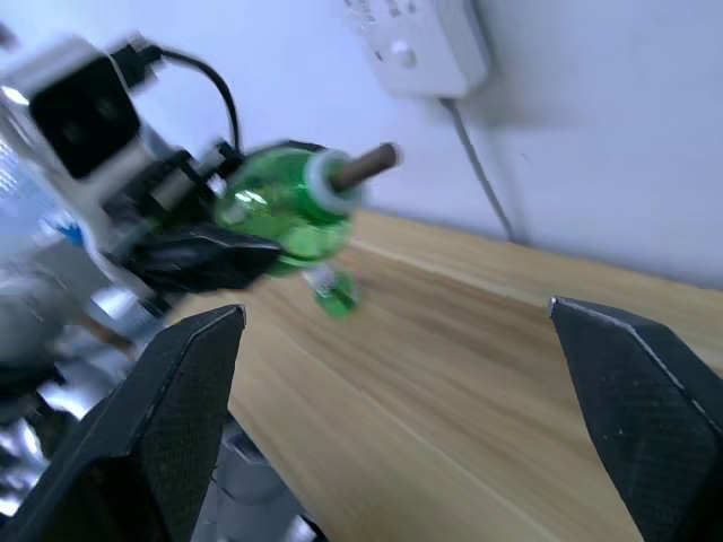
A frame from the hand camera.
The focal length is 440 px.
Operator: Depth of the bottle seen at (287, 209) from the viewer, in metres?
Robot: 0.177 m
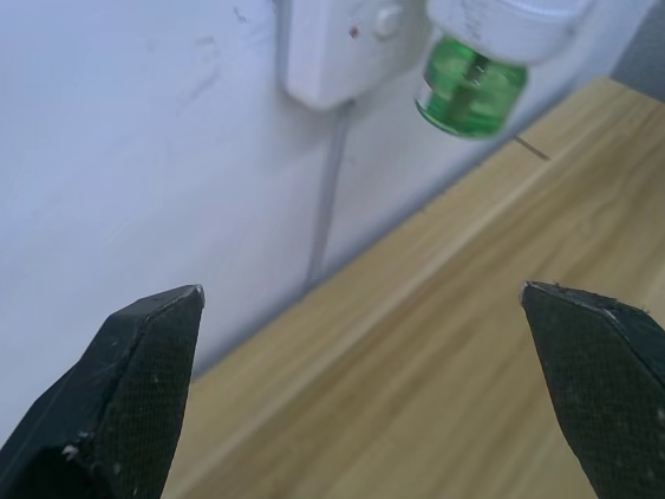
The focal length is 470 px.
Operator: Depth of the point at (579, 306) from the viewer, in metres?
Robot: 0.082 m
